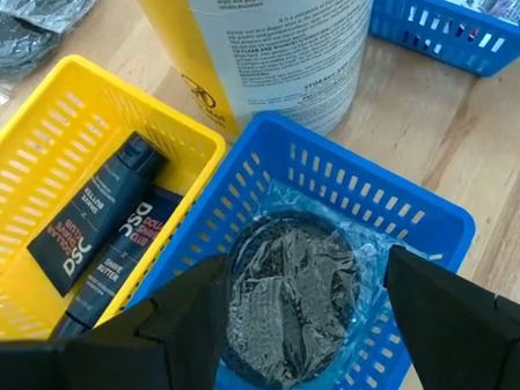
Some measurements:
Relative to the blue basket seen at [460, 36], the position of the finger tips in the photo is lower.
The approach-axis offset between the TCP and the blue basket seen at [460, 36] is 13.2 centimetres.
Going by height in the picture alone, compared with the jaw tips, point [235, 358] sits lower.
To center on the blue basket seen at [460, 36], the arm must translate right.
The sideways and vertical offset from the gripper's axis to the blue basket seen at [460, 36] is 9.6 centimetres to the right and 6.9 centimetres up.
